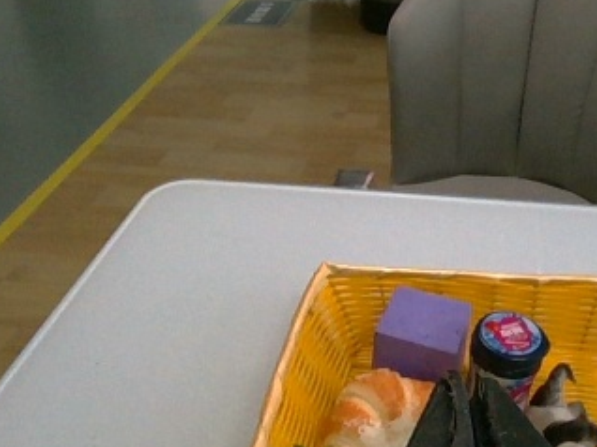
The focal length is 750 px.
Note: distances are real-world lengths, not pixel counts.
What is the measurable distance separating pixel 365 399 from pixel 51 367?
0.933 ft

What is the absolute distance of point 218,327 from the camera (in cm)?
64.8

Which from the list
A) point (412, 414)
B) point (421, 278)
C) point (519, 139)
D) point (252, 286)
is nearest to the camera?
point (412, 414)

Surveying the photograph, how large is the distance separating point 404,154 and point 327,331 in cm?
78.3

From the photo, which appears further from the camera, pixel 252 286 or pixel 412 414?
pixel 252 286

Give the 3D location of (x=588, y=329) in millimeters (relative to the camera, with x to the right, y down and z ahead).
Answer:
(225, 82, 557)

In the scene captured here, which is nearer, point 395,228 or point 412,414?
point 412,414

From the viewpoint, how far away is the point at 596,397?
52.1 cm

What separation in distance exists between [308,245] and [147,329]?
18.4 centimetres

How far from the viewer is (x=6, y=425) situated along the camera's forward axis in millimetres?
574

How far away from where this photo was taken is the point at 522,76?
1.20m

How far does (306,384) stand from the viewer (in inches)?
19.85

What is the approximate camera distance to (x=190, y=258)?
0.75 meters

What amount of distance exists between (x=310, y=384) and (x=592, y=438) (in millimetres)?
188

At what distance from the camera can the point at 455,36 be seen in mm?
1193

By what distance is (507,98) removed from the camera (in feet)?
4.02

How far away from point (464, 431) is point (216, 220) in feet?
2.40

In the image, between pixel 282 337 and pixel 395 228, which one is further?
pixel 395 228

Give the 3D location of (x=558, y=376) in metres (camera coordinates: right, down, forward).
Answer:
(0.177, 0.104, 0.490)

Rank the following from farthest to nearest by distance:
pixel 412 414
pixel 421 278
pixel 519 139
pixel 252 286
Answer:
1. pixel 519 139
2. pixel 252 286
3. pixel 421 278
4. pixel 412 414

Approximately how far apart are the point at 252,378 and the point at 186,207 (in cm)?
29.4

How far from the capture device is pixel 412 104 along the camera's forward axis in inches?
48.97

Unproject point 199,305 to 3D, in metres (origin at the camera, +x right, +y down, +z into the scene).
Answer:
(-0.086, 0.073, 0.680)
